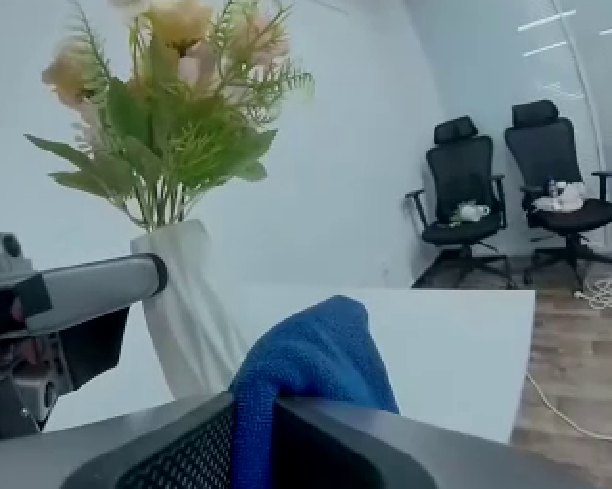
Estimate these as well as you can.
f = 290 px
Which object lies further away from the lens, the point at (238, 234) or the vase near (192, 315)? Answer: The point at (238, 234)
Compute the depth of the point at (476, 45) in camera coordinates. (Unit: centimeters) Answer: Approximately 186.2 centimeters
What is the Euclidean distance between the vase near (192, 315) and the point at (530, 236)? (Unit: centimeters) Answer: Approximately 260.9 centimeters
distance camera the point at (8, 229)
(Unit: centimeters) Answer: Approximately 54.3 centimeters
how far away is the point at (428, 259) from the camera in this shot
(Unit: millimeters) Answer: Approximately 2363 millimeters
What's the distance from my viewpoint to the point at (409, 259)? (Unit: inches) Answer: Approximately 82.9 inches
